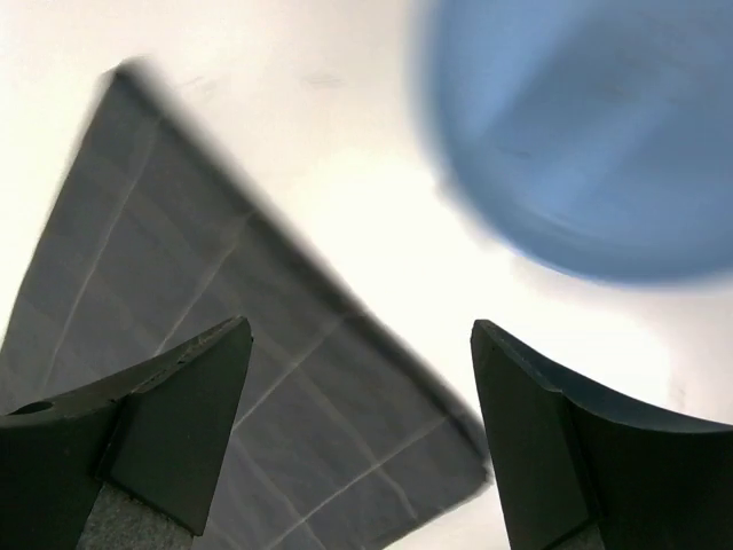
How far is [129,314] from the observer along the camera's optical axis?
14.57 inches

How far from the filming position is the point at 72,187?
13.99 inches

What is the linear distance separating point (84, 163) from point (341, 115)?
222 millimetres

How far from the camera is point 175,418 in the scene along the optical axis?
3.80 inches

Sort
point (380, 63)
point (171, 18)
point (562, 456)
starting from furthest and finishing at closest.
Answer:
point (171, 18) → point (380, 63) → point (562, 456)

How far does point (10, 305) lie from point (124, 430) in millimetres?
474

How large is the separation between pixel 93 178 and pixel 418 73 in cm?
26.5

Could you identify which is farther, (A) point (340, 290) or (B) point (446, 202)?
(A) point (340, 290)

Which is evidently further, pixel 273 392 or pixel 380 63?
pixel 273 392

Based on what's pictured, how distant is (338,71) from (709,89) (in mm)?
180

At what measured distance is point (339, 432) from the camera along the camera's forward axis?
0.321m

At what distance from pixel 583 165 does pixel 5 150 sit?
1.475 feet

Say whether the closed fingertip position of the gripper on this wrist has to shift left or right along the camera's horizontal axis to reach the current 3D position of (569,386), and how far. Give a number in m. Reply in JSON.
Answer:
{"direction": "right", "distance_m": 0.044}

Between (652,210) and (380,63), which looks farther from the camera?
(380,63)

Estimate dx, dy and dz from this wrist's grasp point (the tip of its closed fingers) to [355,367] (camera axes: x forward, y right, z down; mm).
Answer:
(152, -8, 45)

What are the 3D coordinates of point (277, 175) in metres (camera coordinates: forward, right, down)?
(0.285, -0.063, -0.061)

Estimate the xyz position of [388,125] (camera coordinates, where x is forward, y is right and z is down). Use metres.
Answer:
(0.250, 0.007, -0.081)

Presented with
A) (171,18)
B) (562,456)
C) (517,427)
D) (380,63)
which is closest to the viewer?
(562,456)

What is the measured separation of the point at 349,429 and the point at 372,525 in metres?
0.081

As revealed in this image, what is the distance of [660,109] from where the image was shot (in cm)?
20.2

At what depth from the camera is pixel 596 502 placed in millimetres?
65

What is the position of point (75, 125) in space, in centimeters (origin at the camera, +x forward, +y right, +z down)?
(33.9, -23.0, -11.2)

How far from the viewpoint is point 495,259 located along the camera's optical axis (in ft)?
0.818

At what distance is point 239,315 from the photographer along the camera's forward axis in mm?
325

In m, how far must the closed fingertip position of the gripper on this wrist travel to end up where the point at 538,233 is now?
0.131

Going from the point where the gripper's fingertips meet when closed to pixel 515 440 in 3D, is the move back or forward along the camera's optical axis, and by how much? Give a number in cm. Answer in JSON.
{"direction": "back", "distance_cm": 4.6}

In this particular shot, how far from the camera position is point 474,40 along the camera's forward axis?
0.220 meters
